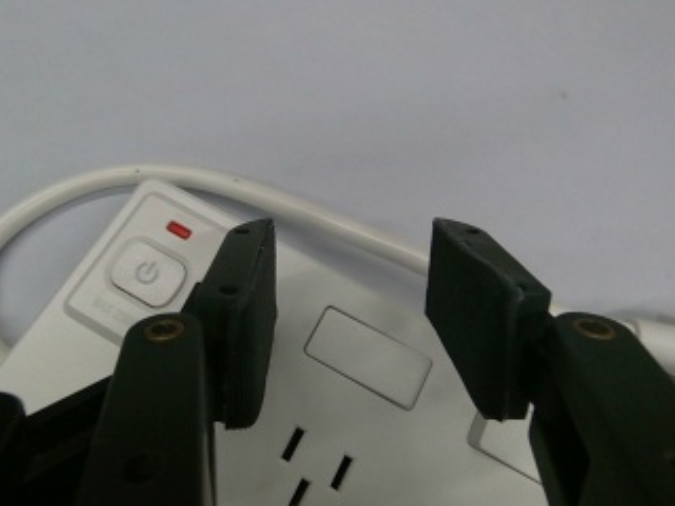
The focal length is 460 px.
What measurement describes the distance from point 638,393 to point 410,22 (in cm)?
16.6

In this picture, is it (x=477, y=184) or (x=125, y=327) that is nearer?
(x=125, y=327)

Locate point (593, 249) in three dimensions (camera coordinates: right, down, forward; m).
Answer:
(0.086, -0.001, 0.156)

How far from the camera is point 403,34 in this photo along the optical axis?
18.1 centimetres

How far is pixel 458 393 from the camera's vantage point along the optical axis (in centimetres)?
11.0

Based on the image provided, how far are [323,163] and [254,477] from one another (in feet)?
0.33

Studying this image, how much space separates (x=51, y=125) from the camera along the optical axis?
0.506 ft

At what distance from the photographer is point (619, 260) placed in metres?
0.16

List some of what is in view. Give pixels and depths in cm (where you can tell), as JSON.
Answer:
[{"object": "white cord", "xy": [34, 211]}, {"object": "power strip", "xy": [294, 384], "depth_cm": 10.8}]

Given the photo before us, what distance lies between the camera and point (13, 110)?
15.5 centimetres

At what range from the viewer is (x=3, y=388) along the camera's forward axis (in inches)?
4.05

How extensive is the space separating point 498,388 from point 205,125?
12.9 cm

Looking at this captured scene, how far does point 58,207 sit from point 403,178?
11.4 cm

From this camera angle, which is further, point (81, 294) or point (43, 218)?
point (43, 218)

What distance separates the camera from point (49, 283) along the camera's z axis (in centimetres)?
13.5

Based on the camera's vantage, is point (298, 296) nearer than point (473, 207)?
Yes

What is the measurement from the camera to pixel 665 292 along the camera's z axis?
0.505ft

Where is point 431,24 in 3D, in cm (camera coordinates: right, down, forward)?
(3.7, -9.2, 18.4)
